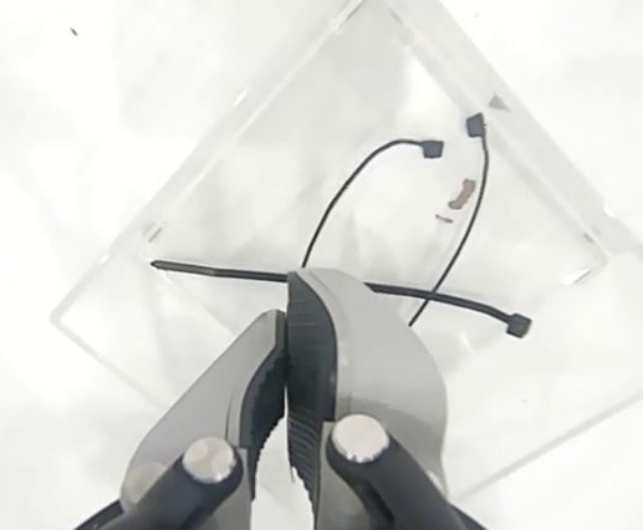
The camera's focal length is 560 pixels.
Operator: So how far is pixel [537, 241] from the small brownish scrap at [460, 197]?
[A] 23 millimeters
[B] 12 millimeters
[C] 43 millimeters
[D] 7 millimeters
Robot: A
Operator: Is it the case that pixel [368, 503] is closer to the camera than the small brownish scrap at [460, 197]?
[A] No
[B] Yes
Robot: B
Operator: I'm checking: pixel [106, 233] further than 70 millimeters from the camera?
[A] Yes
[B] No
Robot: A
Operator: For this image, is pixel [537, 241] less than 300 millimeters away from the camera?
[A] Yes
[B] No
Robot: A
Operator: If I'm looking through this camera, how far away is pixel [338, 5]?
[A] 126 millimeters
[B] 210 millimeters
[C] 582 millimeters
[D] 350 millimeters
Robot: A
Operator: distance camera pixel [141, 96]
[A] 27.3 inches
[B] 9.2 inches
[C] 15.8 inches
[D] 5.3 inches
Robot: D
